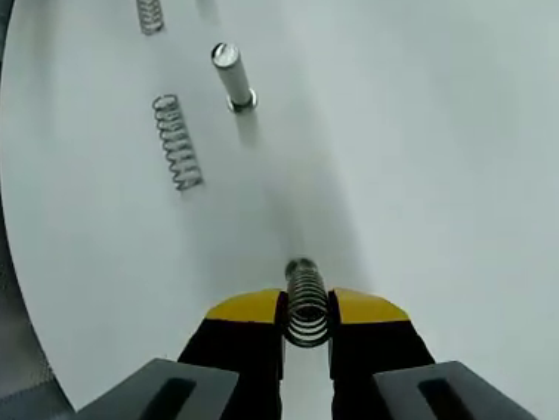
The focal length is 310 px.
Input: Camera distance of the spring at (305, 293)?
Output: 12.5 cm
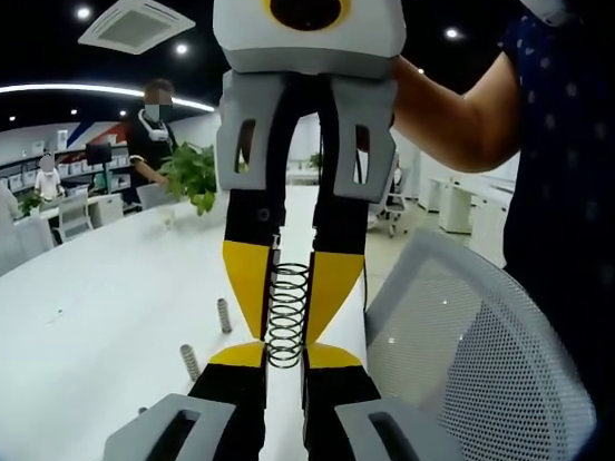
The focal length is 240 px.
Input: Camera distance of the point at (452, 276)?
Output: 23.4 cm
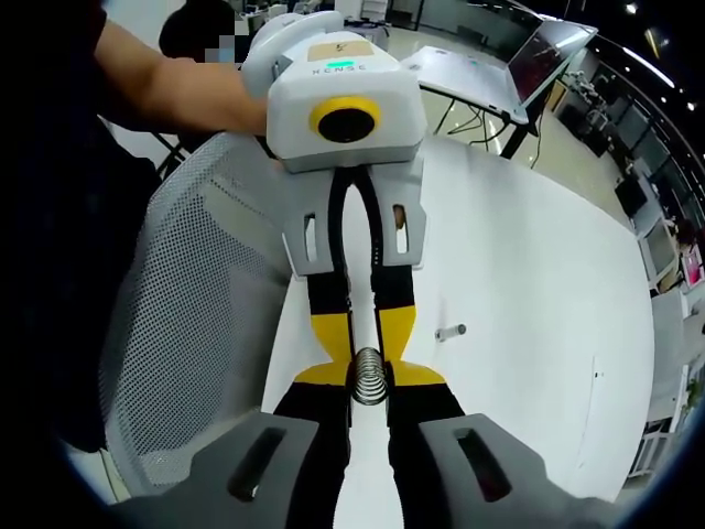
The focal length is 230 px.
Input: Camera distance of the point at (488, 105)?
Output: 27.9 cm
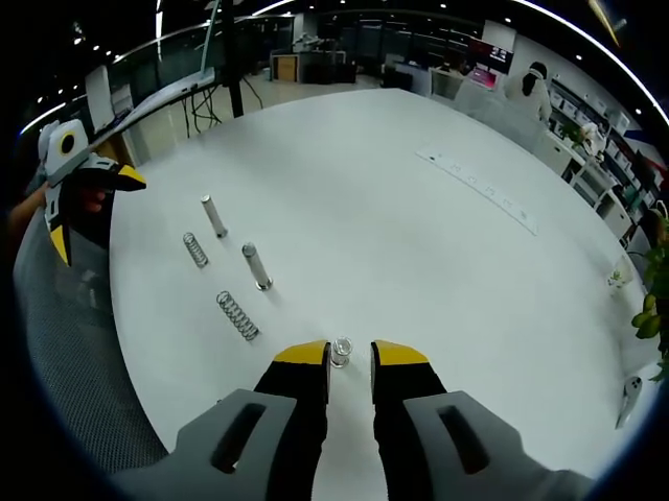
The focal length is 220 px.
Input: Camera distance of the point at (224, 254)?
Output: 22.7 cm
